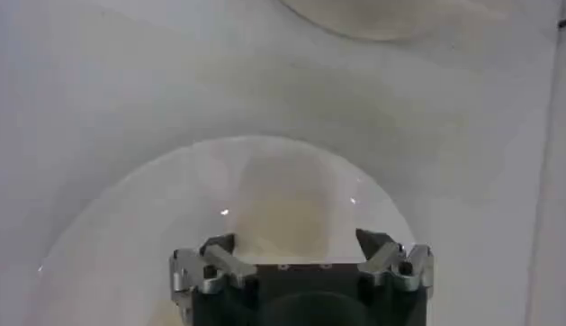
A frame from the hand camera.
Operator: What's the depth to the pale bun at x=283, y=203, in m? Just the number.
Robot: 0.235
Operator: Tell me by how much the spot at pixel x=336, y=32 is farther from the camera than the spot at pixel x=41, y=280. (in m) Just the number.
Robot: 0.076
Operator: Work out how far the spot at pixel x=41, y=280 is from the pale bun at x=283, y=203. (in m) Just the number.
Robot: 0.173
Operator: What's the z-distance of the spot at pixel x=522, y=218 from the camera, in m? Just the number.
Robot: 0.320
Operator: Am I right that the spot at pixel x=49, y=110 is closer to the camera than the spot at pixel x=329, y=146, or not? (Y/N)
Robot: Y
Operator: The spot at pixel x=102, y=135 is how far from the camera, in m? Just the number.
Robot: 0.211
